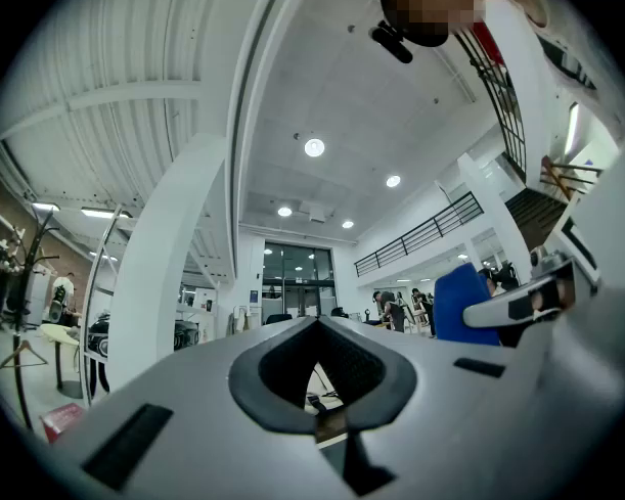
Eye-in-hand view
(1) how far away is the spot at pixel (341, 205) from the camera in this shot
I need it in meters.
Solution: 6.731
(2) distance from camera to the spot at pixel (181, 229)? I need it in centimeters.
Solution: 63.4
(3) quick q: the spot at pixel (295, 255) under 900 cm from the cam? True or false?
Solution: true
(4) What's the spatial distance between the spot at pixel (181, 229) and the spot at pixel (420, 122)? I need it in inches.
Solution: 246.4
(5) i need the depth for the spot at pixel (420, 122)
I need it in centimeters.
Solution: 331.5
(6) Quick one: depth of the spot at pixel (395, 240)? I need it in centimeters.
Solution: 583.5
